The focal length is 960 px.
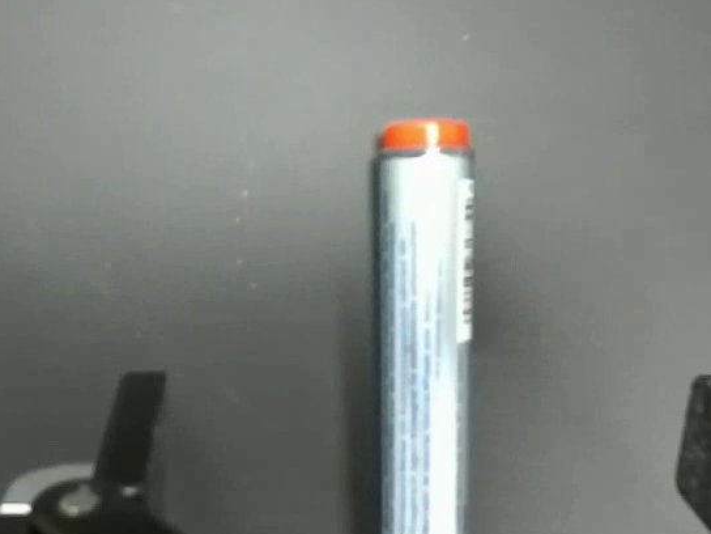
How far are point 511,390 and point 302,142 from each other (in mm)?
72

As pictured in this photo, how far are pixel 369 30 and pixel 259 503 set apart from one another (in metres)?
0.11

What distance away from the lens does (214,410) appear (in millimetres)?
210

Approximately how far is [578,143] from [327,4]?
0.205 ft

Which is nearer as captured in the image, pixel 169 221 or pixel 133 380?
pixel 133 380

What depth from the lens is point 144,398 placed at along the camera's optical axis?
14.1cm

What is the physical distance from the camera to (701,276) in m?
0.22

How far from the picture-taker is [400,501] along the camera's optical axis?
0.20 m

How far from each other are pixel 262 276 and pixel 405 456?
49 millimetres

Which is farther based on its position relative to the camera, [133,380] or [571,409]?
[571,409]

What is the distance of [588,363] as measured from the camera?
21.9 centimetres

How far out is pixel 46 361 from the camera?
0.674ft

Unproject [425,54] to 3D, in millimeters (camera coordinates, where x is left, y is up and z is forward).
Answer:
(-15, 46, 213)

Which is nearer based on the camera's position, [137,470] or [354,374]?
[137,470]

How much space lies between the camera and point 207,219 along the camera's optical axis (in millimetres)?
208

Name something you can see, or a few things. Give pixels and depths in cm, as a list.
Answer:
- red marker (424, 357): 20.3 cm

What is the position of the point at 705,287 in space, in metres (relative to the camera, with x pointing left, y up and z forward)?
(-0.076, -0.005, 0.221)

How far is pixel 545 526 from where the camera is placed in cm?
21.9
